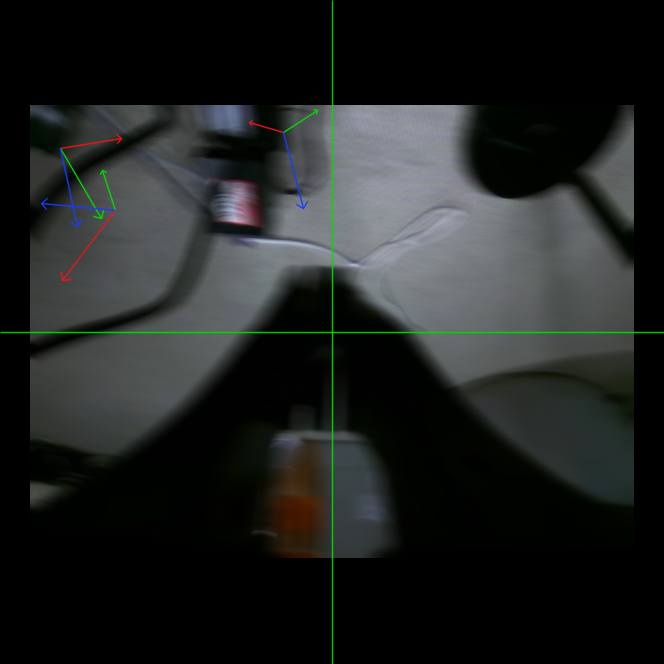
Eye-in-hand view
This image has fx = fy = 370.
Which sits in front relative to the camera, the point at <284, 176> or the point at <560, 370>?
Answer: point at <284, 176>
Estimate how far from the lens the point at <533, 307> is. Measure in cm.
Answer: 87.1
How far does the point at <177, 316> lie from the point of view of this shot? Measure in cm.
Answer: 88.5
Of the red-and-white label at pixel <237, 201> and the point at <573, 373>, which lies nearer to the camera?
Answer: red-and-white label at pixel <237, 201>
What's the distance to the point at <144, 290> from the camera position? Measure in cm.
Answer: 81.9
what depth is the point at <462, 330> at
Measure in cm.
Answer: 93.0
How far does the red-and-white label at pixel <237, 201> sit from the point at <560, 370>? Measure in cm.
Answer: 100.9
